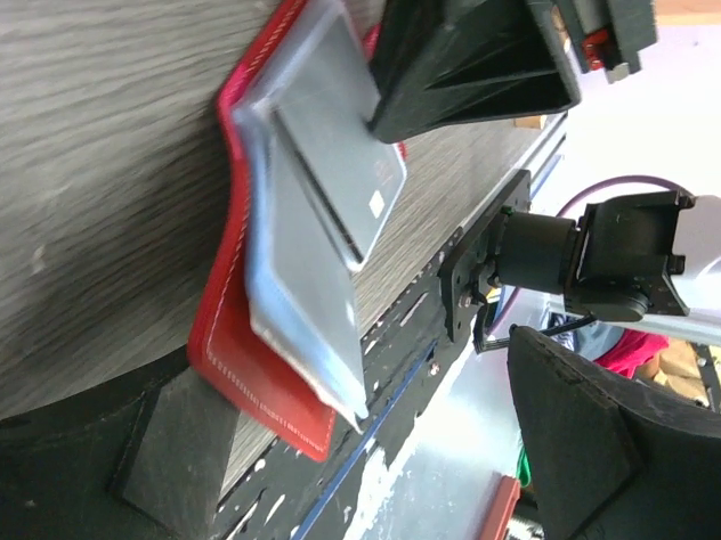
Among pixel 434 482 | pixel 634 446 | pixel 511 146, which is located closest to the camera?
pixel 634 446

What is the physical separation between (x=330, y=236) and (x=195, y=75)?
2.75 inches

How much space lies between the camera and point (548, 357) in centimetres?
11.1

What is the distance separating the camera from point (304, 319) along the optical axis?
0.139m

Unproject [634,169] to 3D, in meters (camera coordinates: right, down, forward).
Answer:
(0.352, -0.130, 0.613)

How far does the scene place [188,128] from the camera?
14.5cm

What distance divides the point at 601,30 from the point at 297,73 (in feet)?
0.311

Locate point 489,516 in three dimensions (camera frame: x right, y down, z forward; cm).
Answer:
(16.9, 32.2, 62.9)

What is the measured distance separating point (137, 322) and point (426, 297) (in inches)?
8.34

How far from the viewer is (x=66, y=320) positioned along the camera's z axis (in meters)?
0.125

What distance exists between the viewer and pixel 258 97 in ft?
0.492

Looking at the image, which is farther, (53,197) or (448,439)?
(448,439)

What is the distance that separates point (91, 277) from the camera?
0.421ft

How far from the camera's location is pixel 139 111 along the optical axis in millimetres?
131

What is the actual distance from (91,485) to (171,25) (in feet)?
0.379

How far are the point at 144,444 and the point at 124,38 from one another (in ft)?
0.321

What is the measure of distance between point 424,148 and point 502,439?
476 millimetres

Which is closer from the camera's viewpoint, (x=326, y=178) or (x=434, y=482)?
(x=326, y=178)

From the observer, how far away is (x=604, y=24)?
14.3 cm

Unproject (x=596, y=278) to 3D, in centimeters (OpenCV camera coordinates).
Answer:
(16.6, 0.6, 33.8)

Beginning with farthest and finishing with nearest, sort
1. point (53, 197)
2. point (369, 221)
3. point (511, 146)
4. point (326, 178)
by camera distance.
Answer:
point (511, 146)
point (369, 221)
point (326, 178)
point (53, 197)

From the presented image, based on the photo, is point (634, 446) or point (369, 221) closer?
point (634, 446)

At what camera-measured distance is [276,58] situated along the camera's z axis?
15.8cm
